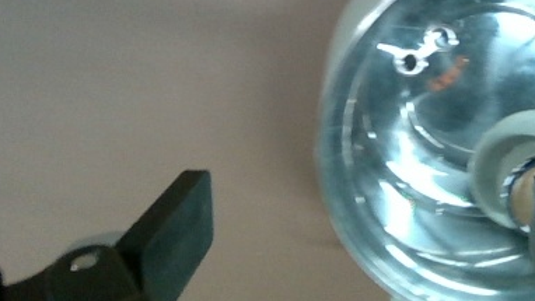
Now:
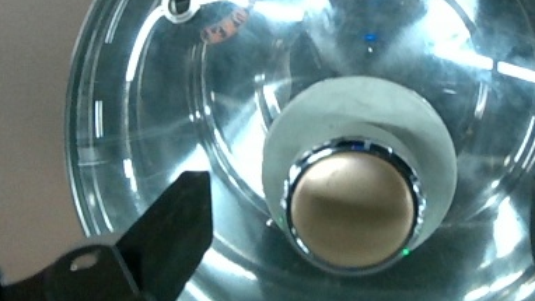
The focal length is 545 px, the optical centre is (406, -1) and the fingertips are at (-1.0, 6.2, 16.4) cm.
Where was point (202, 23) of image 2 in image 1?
[426, 76]
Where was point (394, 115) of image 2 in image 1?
out of view
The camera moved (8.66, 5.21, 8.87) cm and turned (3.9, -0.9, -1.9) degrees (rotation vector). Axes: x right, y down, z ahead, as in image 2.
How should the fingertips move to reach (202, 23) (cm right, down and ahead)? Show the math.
In image 1: (426, 76)
Lens distortion: small
Without the rotation = (426, 76) rotated by (-3.9, 0.9, 1.9) degrees = (432, 115)
Shift in x = 432 - 202 = 230 px
Pixels from centre = 432 - 406 = 26 px
Depth = (focal length * move right - pixels from centre * move ahead) / shift = (545 * 8.66 - 26 * 8.87) / 230 = (4719.7 - 230.62) / 230 = 4489.08 / 230 = 19.5 cm
Right of the camera = (x - centre x) * depth / focal length = (202 - 406) * 19.5 / 545 = -7.3 cm
Down from the camera = (y - centre y) * depth / focal length = (23 - (-1)) * 19.5 / 545 = 0.9 cm
Offset = (right, down, depth) - fingertips = (-7.3, 0.9, 19.5) - (-1.0, 6.2, 16.4) = (-6.3, -5.3, 3.1) cm
Is that point where the fingertips would close? no
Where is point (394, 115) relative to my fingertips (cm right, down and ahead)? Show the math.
In image 1: out of view, so can't triangulate
Depth: about 18.2 cm
Right of the camera = (x - centre x) * depth / focal length = (394 - 406) * 18.2 / 545 = -0.4 cm
Down from the camera = (y - centre y) * depth / focal length = (115 - (-1)) * 18.2 / 545 = 3.9 cm
Offset = (right, down, depth) - fingertips = (-0.4, 3.9, 18.2) - (-1.0, 6.2, 16.4) = (0.6, -2.3, 1.8) cm
Is that point where the fingertips would close? no
